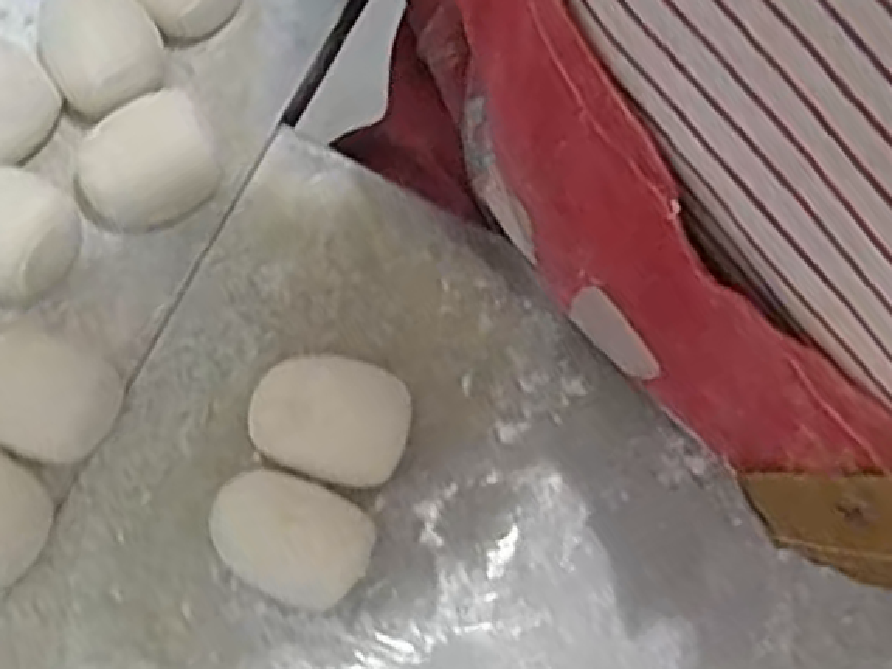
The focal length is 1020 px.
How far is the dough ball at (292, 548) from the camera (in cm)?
44.0
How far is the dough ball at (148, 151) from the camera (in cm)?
47.5
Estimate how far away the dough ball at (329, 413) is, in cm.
45.5
